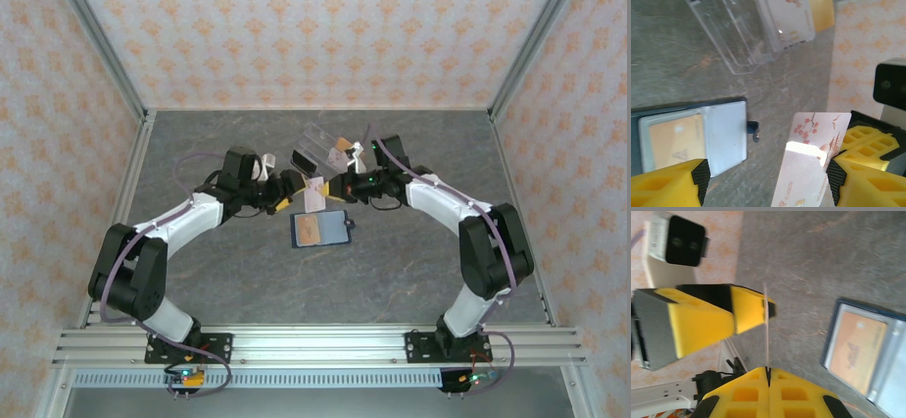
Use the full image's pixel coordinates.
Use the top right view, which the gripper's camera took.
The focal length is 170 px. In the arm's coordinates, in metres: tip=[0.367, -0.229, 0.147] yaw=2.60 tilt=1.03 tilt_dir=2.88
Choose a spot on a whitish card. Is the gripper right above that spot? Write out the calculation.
Whitish card: pixel (811, 159)
Going straight down, the gripper lands at: (659, 127)
Error right in the picture ≈ 0.033 m
Error up in the picture ≈ -0.008 m
Picture right, in the arm's axes = (cos(yaw), sin(yaw)) = (cos(2.60), sin(2.60)) = (-0.857, 0.516)
Picture up, in the arm's axes = (-sin(yaw), cos(yaw)) = (-0.516, -0.857)
Move = error right × picture right + error up × picture up = 0.033 × (-0.857, 0.516) + (-0.008) × (-0.516, -0.857) = (-0.024, 0.024) m
New position = tip + move = (0.367, -0.229) + (-0.024, 0.024) = (0.343, -0.205) m
Distance to move = √((-0.024)² + 0.024²) = 0.034 m
Lined up (within 0.02 m)? 0.034 ≥ 0.02, so no
